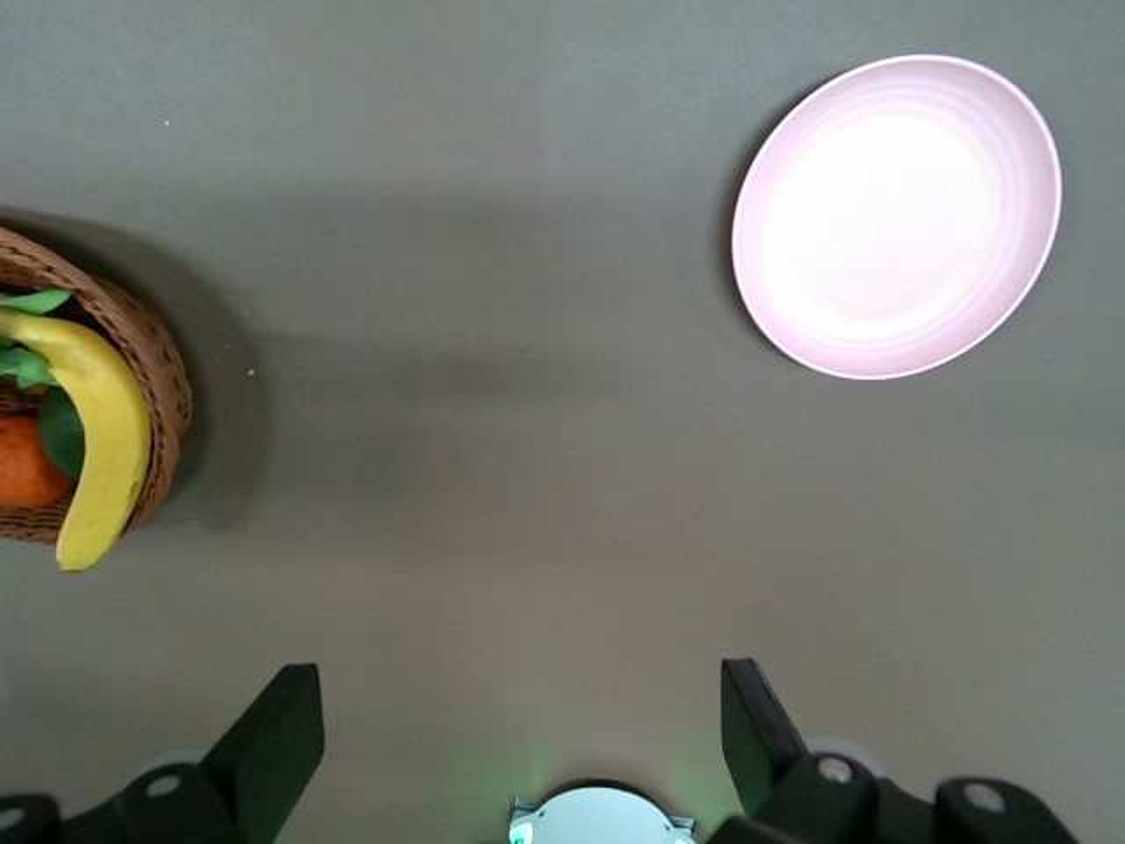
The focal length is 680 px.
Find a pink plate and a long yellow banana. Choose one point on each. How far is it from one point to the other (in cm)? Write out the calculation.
Pink plate: at (897, 215), depth ~ 43.7 cm
Long yellow banana: at (88, 368), depth ~ 42.7 cm
Offset in the image plane ~ 52.6 cm
Depth offset = 43.7 - 42.7 = 1.0 cm
Total distance = sqrt(offset in the image plane**2 + depth offset**2) = sqrt(52.6**2 + 1.0**2) = 52.6 cm
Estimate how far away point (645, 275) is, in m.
0.47
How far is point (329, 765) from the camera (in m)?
0.69
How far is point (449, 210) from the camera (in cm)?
46.6
